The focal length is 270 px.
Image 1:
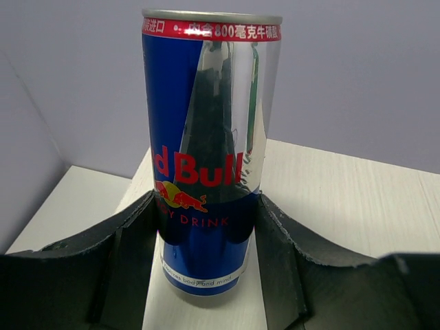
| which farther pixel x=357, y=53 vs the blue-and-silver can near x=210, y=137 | Pixel x=357, y=53 |
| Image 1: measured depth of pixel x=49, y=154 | 59.2 centimeters |
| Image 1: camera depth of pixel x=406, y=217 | 20.9 centimeters |
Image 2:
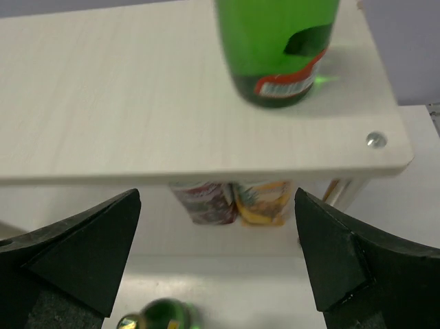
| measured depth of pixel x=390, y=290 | 6.2 centimeters |
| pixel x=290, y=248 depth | 41.2 centimeters |
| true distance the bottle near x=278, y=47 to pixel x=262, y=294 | 41.0 centimeters |
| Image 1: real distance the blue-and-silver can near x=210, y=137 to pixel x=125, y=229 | 4.4 centimeters |
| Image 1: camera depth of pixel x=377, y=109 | 36.5 centimeters |
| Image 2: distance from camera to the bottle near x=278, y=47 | 14.4 centimeters |
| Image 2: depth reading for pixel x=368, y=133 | 17.3 centimeters |
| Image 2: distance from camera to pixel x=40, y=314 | 7.4 centimeters |
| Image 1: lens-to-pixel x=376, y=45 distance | 30.6 centimeters |
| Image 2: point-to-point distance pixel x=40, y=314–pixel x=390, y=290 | 9.1 centimeters |
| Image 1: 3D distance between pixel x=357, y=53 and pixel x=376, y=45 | 2.1 centimeters |
